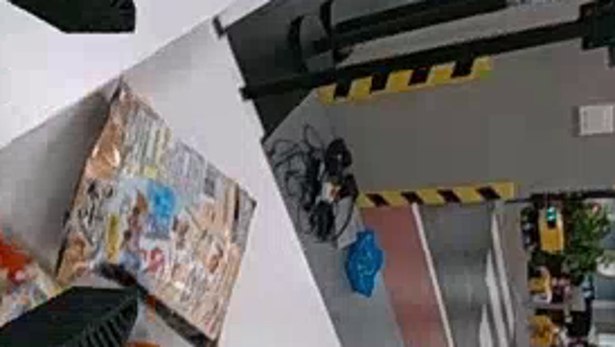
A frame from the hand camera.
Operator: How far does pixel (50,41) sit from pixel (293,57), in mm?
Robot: That's roughly 1931 mm.
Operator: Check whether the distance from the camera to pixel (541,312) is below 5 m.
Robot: no
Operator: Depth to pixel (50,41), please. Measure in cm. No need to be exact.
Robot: It's 32 cm away.
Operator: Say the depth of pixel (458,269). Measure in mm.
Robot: Approximately 4721 mm.
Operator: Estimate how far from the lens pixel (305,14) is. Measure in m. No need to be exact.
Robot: Looks like 2.25 m.
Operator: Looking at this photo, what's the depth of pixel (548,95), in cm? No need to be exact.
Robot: Approximately 198 cm.
